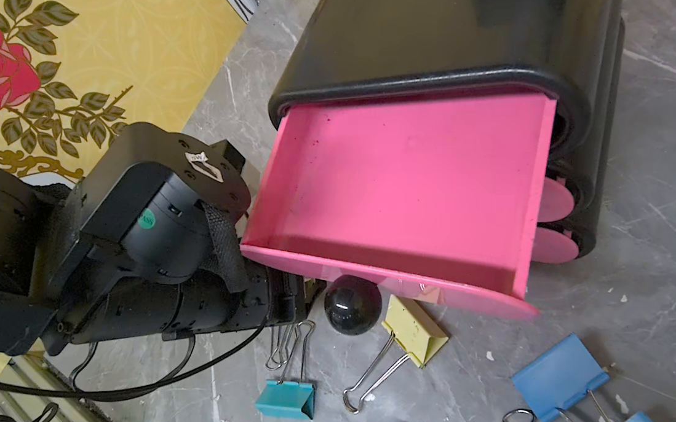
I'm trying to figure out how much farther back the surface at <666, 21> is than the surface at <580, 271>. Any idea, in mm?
71 millimetres
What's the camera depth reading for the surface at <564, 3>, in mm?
198 millimetres
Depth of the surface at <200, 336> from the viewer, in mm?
450 millimetres
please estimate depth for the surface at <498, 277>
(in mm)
193 millimetres
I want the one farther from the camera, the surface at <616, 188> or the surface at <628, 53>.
the surface at <628, 53>
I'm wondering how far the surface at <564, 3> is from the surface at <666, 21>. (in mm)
267 millimetres
